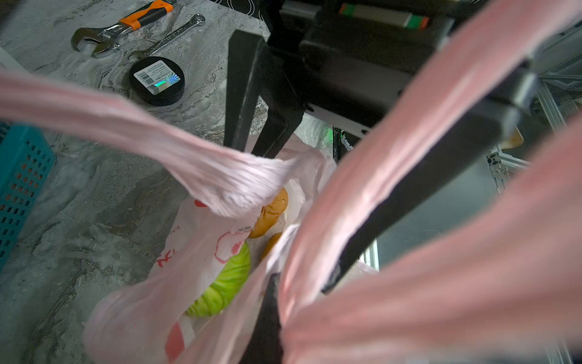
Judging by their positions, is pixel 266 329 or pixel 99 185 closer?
pixel 266 329

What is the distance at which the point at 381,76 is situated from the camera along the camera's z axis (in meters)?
0.07

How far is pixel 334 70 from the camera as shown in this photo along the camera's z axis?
0.08m

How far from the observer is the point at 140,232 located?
0.29 metres

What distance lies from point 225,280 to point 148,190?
0.18 metres

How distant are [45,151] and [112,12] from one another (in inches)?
11.28

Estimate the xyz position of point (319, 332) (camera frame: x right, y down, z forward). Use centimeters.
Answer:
(1.1, 5.1, 6.8)

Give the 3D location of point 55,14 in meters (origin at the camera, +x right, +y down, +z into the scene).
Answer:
(-0.394, -0.249, 0.347)

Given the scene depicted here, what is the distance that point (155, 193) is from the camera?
0.31 metres

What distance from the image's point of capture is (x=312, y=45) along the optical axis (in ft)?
0.26

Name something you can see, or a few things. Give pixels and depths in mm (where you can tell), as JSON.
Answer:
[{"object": "cabbage", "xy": [226, 284], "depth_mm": 231}, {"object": "held handle", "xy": [388, 152]}]

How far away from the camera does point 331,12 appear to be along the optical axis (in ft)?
0.25

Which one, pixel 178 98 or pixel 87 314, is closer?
pixel 87 314

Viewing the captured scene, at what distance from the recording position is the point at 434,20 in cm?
6.3

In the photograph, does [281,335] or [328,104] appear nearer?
[281,335]

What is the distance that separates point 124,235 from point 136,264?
1.65 inches

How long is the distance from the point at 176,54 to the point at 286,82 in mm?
387

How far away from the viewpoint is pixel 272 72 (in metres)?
0.10
